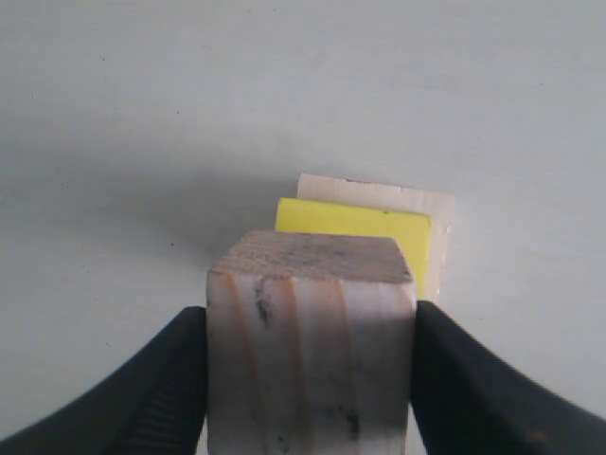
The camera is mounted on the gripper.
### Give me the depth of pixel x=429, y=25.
12.2 in

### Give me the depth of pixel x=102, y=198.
14.6 in

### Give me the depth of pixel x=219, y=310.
4.1 in

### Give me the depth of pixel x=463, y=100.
12.0 in

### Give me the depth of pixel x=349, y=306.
3.9 in

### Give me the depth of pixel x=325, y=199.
9.7 in

